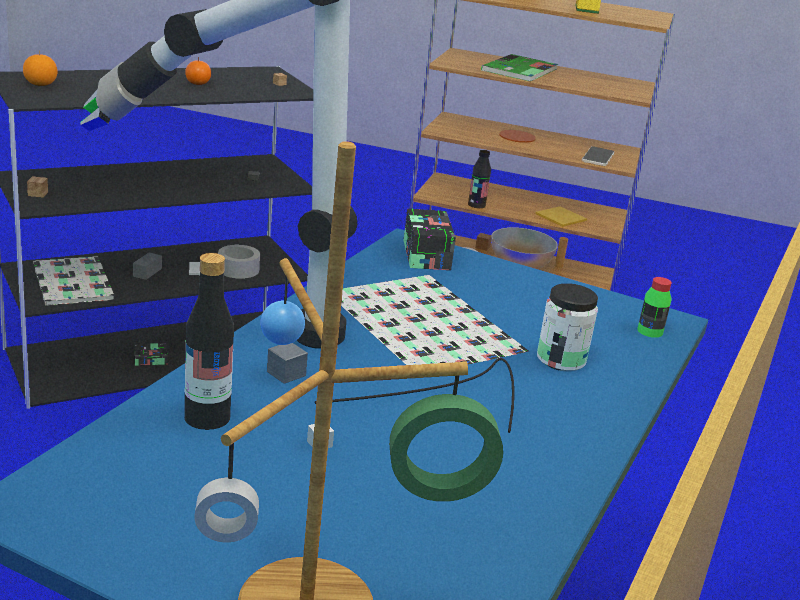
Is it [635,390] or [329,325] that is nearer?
[329,325]

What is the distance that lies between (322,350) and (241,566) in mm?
323

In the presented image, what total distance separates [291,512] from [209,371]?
21.7 centimetres

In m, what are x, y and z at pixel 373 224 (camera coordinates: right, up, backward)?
(-0.097, 0.276, -3.777)

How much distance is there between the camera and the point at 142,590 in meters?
1.066

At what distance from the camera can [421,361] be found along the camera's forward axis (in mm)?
1564

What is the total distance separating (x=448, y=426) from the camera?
1409mm

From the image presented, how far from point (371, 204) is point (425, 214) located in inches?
80.27

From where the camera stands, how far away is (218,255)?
4.181ft

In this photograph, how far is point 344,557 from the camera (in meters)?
1.145

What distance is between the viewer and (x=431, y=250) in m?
1.859

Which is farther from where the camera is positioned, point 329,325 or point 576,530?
point 576,530

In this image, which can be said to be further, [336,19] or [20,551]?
[336,19]

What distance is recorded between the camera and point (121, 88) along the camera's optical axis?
1.596m

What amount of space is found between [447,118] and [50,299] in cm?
124.6

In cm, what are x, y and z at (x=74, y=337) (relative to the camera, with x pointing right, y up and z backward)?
(-88.5, -10.2, -280.4)

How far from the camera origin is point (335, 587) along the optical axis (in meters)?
1.080
